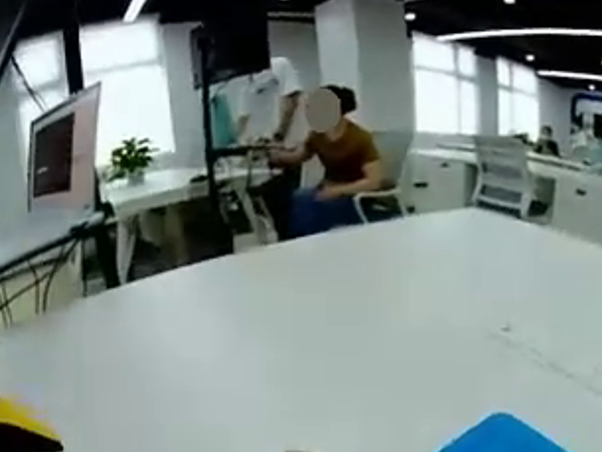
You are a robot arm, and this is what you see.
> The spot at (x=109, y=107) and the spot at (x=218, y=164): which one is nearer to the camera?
spot at (x=218, y=164)
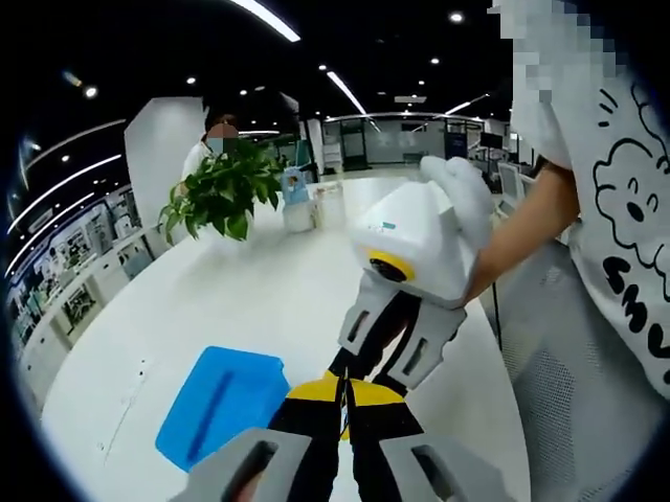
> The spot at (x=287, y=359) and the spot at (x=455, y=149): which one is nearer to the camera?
spot at (x=287, y=359)
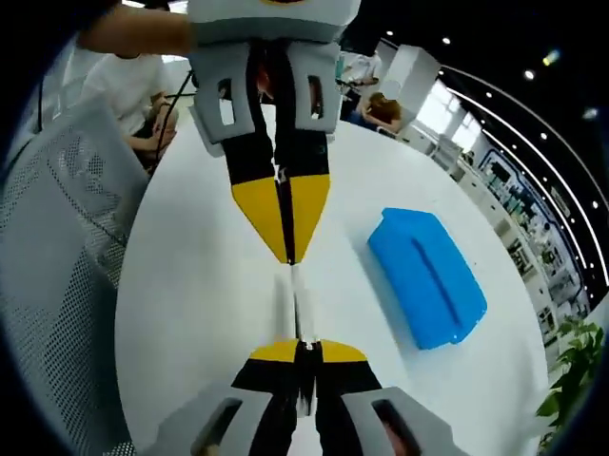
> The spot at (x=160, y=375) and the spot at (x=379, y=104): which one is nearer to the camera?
spot at (x=160, y=375)
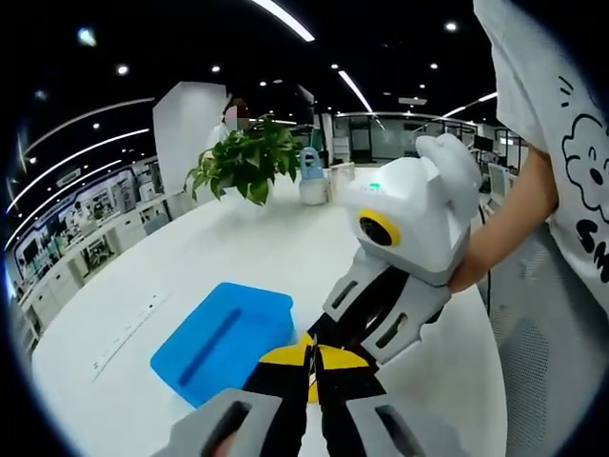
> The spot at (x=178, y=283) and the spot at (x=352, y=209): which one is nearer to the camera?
spot at (x=352, y=209)
